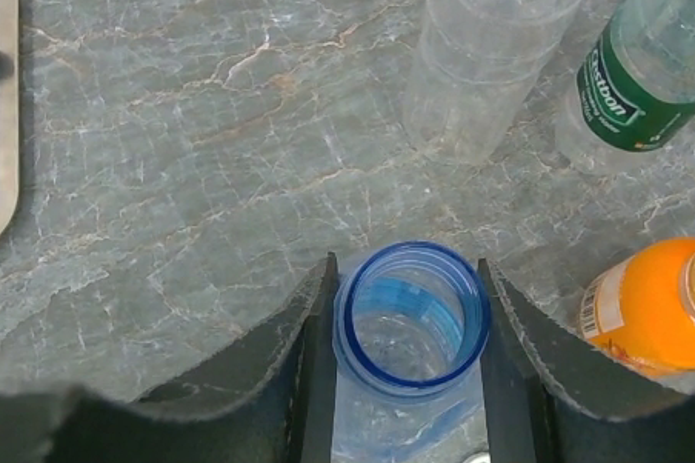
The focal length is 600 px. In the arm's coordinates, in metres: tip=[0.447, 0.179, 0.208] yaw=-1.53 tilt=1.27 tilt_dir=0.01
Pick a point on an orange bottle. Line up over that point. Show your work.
Orange bottle: pixel (669, 311)
Spot straight below the gripper: (412, 275)
Offset right in the image ≈ 0.122 m
Offset up in the image ≈ 0.016 m (measured in the arm's xy plane; from this camera angle, the point appears below the landing spot)
Image right, in the arm's axes = (cos(yaw), sin(yaw)) = (cos(-1.53), sin(-1.53)) = (0.041, -0.999)
Image up, in the arm's axes = (-sin(yaw), cos(yaw)) = (0.999, 0.041)
Move = offset right × image right + offset up × image up = 0.122 × (0.041, -0.999) + 0.016 × (0.999, 0.041) = (0.021, -0.121) m
Goal = tip + move = (0.447, 0.179) + (0.021, -0.121) = (0.468, 0.058) m
Distance to move = √(0.021² + (-0.121)²) = 0.123 m
Lined up to begin with (within 0.02 m)? 0.123 ≥ 0.02, so no
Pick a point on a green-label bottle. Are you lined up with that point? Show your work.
Green-label bottle: pixel (669, 37)
Spot straight below the gripper: (412, 275)
Offset right in the image ≈ 0.112 m
Offset up in the image ≈ 0.118 m
Image right, in the arm's axes = (cos(yaw), sin(yaw)) = (cos(-1.53), sin(-1.53)) = (0.041, -0.999)
Image up, in the arm's axes = (-sin(yaw), cos(yaw)) = (0.999, 0.041)
Move = offset right × image right + offset up × image up = 0.112 × (0.041, -0.999) + 0.118 × (0.999, 0.041) = (0.122, -0.107) m
Goal = tip + move = (0.447, 0.179) + (0.122, -0.107) = (0.569, 0.072) m
Distance to move = √(0.122² + (-0.107)²) = 0.162 m
Lined up (within 0.02 m)? 0.162 ≥ 0.02, so no
